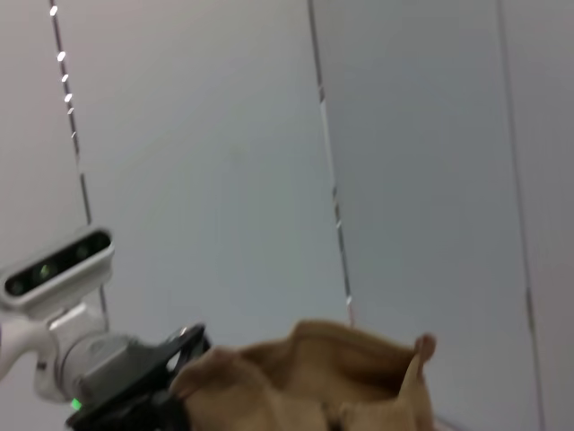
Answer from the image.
What depth does the camera see the spot at pixel (255, 338) at?
Answer:
90.3 centimetres
distance camera the spot at pixel (430, 166)
Answer:
70.8 centimetres
What distance is the spot at pixel (126, 67) from the camera at?
Answer:
81.9 centimetres
Does the gap between the lens and the spot at pixel (389, 83) exceed 40 centimetres? Yes or no?
Answer:
yes
